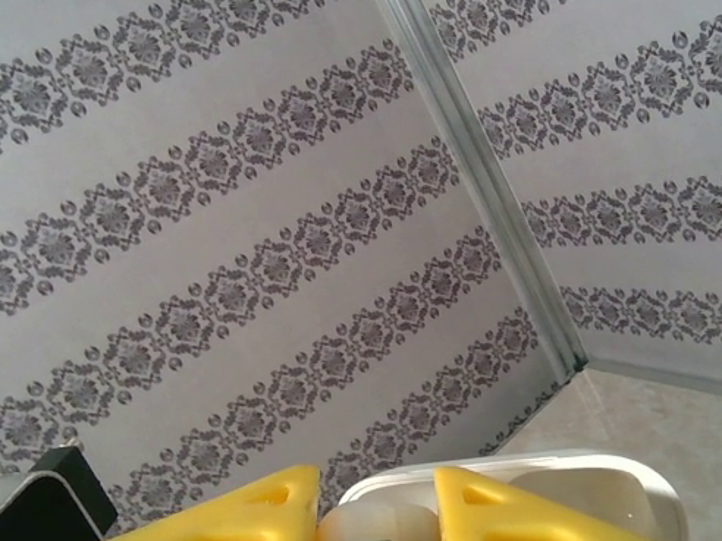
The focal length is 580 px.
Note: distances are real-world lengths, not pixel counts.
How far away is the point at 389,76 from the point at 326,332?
1.076 ft

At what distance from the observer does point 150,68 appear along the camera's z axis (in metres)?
0.609

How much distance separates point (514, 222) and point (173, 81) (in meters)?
0.461

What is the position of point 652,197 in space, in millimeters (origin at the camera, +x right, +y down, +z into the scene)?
(306, -77, 596)

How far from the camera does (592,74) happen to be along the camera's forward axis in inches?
22.63

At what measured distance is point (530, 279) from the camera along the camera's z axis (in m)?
0.805

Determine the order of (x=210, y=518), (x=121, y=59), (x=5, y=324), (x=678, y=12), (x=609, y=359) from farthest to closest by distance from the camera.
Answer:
1. (x=609, y=359)
2. (x=121, y=59)
3. (x=5, y=324)
4. (x=678, y=12)
5. (x=210, y=518)

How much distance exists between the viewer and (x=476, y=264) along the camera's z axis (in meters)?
0.788

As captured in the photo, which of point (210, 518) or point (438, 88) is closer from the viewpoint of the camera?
point (210, 518)

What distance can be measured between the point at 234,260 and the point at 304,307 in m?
0.099

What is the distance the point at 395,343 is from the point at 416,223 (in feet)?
0.515

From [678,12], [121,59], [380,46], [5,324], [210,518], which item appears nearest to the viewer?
[210,518]

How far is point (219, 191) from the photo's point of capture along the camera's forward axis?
0.641 meters

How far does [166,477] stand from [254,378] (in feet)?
0.453

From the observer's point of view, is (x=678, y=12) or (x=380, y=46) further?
(x=380, y=46)

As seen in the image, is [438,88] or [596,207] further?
[438,88]

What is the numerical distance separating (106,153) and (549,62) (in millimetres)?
471

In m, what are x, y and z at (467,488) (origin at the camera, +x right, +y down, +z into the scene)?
(0.015, 0.031, 0.081)

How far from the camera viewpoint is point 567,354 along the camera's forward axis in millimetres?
833

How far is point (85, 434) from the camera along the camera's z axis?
58.7cm

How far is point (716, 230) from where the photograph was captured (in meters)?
0.555

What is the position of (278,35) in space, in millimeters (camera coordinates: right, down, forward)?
(-95, -269, 665)

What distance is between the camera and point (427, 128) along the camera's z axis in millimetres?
751
